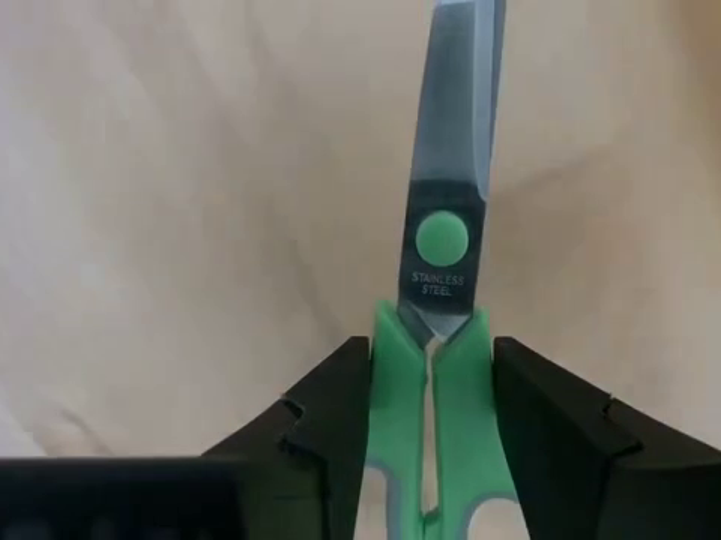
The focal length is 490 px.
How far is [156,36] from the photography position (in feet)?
0.380

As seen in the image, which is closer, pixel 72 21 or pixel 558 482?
pixel 558 482

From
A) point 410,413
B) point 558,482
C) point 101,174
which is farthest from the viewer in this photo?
point 101,174

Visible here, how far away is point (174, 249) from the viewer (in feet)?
0.421

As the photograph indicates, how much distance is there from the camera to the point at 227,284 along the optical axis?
0.429 feet

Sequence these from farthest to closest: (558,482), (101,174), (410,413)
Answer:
1. (101,174)
2. (410,413)
3. (558,482)

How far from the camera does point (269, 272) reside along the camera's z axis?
0.428ft

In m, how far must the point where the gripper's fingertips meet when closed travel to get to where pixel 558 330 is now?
0.049

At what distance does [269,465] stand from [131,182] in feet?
0.339

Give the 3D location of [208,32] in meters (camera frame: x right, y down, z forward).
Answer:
(-0.035, -0.056, 0.116)

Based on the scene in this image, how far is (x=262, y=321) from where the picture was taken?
0.439 feet

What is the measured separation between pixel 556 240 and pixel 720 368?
0.070 meters

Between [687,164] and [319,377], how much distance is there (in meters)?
0.115

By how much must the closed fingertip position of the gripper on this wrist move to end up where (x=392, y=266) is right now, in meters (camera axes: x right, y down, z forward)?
(-0.009, -0.020, 0.023)

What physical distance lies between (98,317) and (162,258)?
0.079 feet

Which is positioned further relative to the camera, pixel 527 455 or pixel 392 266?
pixel 392 266

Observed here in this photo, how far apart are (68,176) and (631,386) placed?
166 millimetres

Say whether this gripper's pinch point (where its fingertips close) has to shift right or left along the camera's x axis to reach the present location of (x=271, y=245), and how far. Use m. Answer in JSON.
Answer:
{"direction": "left", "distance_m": 0.040}

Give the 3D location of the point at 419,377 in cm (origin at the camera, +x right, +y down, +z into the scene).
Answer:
(1.2, 2.1, 9.6)

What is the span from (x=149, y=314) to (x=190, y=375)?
2.0 cm

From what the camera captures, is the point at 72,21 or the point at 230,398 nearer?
the point at 72,21

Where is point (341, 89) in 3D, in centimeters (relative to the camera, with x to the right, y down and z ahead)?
(-0.4, -4.4, 12.0)

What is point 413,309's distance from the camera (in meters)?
0.095

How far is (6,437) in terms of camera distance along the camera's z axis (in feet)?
0.458

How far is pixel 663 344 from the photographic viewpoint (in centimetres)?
14.0

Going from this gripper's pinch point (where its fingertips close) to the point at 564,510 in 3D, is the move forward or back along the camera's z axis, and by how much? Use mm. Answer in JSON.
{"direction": "back", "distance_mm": 38}

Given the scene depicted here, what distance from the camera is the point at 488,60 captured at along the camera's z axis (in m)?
0.082
